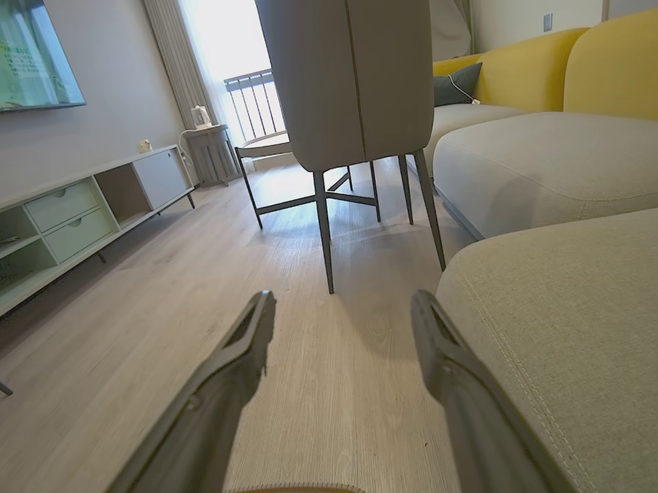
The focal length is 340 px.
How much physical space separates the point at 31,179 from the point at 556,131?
2.537 meters

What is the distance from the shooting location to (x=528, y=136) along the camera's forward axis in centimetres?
100.3

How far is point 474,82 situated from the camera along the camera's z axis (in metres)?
2.184

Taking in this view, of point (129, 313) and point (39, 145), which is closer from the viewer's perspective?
point (129, 313)

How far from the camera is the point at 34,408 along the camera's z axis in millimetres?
975

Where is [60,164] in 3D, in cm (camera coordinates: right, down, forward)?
(-167.0, -51.1, 210.5)

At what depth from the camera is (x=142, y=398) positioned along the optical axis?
0.906 m

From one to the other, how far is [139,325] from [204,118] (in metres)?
2.723

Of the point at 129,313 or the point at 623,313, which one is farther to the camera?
the point at 129,313

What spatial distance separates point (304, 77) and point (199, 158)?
297.4 cm

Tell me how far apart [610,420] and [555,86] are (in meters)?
1.859

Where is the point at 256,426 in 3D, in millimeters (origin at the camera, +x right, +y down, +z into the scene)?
(-156, 391, 731)

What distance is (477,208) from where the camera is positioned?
1.058 m

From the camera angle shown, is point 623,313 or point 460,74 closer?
point 623,313

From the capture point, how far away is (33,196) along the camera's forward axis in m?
1.469

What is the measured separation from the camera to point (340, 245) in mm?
1483

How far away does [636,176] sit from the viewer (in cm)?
59.3
